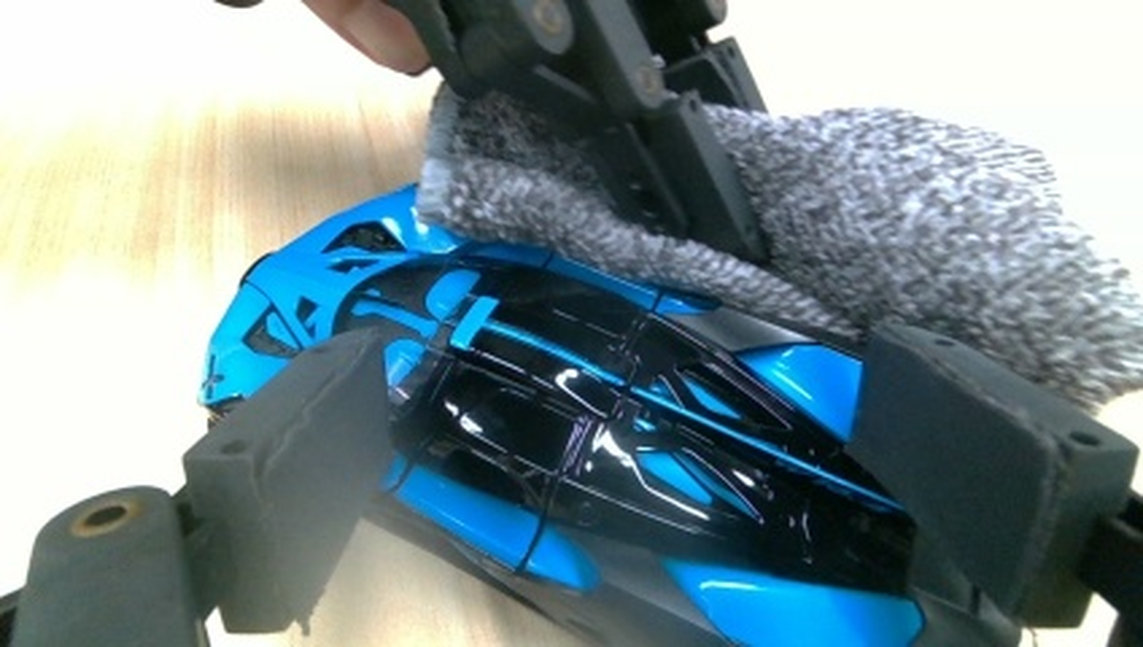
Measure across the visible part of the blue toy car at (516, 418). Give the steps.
Actual span ~ 11.5 cm
Endpoints: (228, 311), (913, 566)
Apparent span = sqrt((913 - 228)**2 + (566 - 311)**2) = 731 px
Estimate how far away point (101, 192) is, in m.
0.169
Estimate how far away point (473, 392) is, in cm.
9.1
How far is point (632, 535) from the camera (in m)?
0.079
